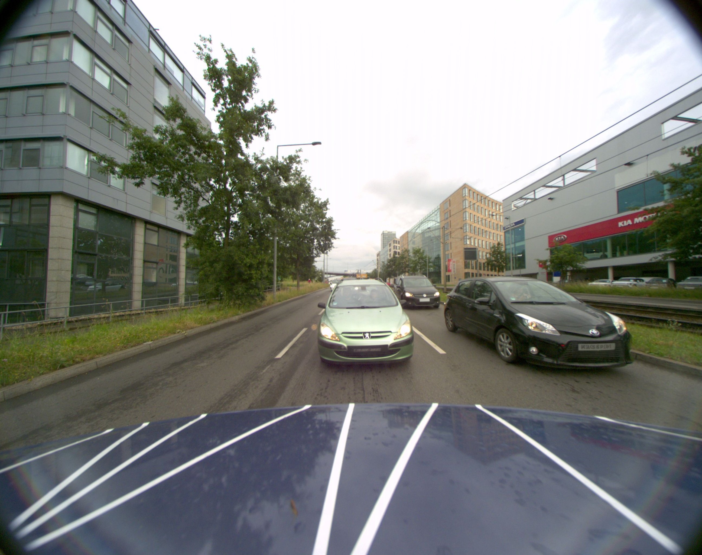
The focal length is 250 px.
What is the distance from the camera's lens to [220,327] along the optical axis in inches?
347

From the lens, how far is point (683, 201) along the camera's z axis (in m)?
18.6

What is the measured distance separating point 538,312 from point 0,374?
883 centimetres

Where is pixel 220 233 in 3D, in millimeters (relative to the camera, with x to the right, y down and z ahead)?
(-7579, -2703, 14206)

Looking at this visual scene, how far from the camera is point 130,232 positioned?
19.8m

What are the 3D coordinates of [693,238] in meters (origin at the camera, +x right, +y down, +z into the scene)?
(24.99, -3.02, 18.08)

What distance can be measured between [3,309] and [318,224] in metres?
22.8

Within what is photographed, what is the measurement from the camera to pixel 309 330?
8.09 meters

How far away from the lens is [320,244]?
26.3 m

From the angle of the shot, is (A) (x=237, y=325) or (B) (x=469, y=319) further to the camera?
(A) (x=237, y=325)

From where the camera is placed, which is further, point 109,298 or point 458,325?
point 109,298

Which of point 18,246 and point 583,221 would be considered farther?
point 583,221

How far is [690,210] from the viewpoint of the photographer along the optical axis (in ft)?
52.9

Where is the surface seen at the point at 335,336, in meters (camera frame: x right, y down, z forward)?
(-0.27, 0.93, 4.10)

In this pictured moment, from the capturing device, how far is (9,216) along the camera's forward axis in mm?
16138

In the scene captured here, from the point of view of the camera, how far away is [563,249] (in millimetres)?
28947

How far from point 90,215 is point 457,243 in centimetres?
7609

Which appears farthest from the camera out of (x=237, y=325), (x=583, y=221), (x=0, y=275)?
(x=583, y=221)

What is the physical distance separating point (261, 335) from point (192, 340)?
1912 mm

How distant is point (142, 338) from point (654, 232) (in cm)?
2933

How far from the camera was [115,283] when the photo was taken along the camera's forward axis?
18.6m

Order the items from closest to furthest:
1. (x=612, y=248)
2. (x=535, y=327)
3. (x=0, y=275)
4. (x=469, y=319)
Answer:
(x=535, y=327) → (x=469, y=319) → (x=0, y=275) → (x=612, y=248)

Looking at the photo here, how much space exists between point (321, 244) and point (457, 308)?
2147 cm
